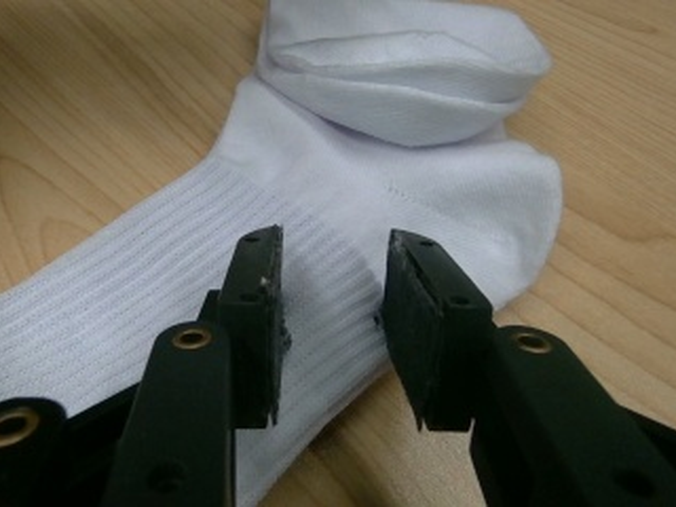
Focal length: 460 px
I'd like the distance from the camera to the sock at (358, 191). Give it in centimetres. 12.0 cm
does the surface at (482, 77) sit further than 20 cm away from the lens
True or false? false
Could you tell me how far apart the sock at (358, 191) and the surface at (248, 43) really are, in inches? 3.4 in
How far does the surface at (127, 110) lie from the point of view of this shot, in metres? 0.144 m
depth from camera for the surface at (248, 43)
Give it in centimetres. 16.8 cm
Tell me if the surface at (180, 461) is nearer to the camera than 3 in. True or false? true
